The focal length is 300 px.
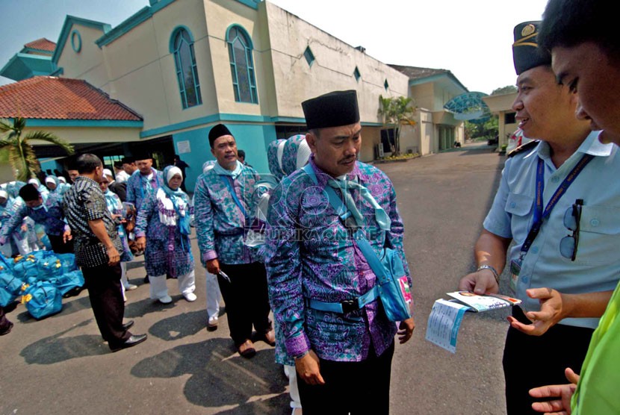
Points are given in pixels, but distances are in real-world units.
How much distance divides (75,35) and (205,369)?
20756mm

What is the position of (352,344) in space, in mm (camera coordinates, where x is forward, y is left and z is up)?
(1452, -207, -671)

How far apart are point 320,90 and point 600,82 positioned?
59.3 ft

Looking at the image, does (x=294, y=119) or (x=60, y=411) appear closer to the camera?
(x=60, y=411)

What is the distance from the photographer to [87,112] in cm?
1288

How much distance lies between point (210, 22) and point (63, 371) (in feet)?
40.4

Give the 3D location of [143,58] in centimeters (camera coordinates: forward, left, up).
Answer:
(1340, 754, 673)

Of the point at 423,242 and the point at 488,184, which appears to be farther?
the point at 488,184

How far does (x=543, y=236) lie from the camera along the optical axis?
1316 millimetres

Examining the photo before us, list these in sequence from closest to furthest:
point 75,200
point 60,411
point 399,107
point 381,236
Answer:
point 381,236
point 60,411
point 75,200
point 399,107

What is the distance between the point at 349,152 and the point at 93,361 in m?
3.45

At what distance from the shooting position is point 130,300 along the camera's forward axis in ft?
14.4

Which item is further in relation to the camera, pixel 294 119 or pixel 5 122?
pixel 294 119

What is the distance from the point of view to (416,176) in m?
14.5

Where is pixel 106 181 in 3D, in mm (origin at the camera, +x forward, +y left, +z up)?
(5105, 3504, 444)

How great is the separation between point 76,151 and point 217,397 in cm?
2035

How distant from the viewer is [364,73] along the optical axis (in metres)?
22.2

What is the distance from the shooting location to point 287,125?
1581 centimetres

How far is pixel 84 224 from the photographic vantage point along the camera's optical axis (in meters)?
2.94

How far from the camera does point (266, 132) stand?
14453 mm

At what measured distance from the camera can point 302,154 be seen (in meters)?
2.13

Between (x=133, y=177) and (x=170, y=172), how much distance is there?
1.01m

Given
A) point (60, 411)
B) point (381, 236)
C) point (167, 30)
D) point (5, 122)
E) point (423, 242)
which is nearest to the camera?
point (381, 236)
